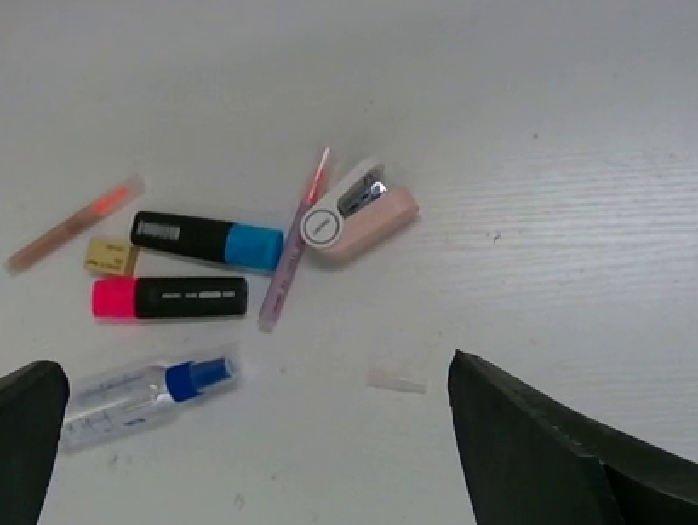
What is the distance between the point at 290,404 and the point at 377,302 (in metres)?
0.081

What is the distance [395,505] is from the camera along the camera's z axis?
0.378m

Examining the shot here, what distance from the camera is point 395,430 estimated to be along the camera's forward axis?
387 millimetres

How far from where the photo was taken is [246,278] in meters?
0.424

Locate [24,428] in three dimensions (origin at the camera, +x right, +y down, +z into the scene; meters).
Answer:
(-0.061, 0.031, 0.119)

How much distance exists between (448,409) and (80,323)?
0.249 meters

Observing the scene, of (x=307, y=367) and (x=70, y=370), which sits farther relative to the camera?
(x=70, y=370)

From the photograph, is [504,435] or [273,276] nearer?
[504,435]

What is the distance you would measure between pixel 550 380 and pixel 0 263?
37.9cm

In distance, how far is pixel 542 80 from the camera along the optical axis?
41.5cm

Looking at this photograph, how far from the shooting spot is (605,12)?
417 mm

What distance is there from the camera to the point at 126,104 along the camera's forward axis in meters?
0.472

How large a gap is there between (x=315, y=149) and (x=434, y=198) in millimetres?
83

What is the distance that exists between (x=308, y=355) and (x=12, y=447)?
0.970 feet

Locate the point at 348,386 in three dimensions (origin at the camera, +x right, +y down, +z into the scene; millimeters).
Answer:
(-1, 73, 398)

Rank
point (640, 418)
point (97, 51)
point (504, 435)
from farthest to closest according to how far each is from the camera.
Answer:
point (97, 51), point (640, 418), point (504, 435)

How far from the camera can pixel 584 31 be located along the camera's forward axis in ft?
1.367

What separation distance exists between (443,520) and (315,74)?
286 millimetres

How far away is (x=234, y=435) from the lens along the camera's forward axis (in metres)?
0.405

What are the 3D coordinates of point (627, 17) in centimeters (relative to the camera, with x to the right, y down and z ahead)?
(16.1, -14.2, 41.3)

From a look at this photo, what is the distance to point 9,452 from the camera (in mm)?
112

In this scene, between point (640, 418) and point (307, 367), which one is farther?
point (307, 367)

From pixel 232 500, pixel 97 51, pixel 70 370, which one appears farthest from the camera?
pixel 97 51
